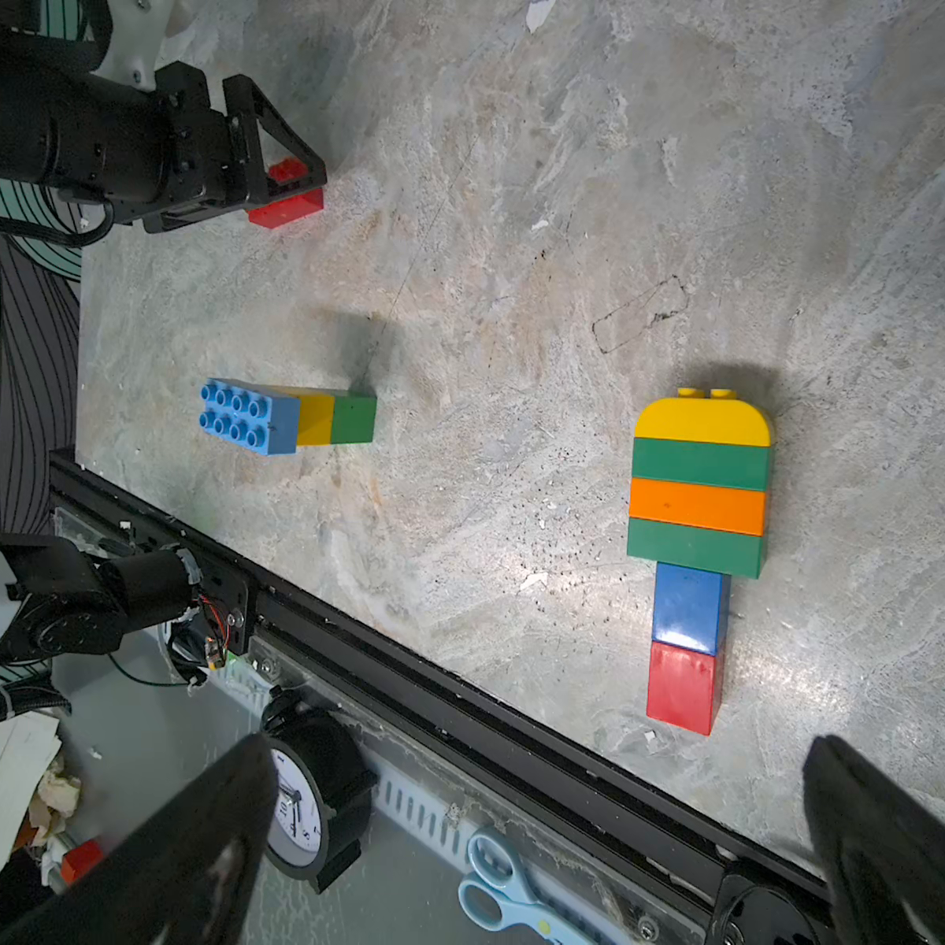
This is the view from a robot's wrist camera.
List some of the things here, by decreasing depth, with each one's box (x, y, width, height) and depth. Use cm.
1. black round clock: [264, 702, 112, 191], 38.1 cm
2. green toy block: [330, 395, 46, 49], 37.8 cm
3. light blue scissors: [458, 828, 137, 117], 35.3 cm
4. yellow toy block: [295, 393, 40, 54], 34.6 cm
5. blue toy block: [199, 378, 101, 77], 30.8 cm
6. blue toy block: [653, 562, 76, 95], 26.0 cm
7. green toy block: [627, 518, 136, 60], 25.6 cm
8. orange toy block: [629, 478, 138, 58], 25.1 cm
9. yellow toy block: [635, 388, 139, 59], 24.9 cm
10. green toy block: [632, 438, 142, 53], 24.6 cm

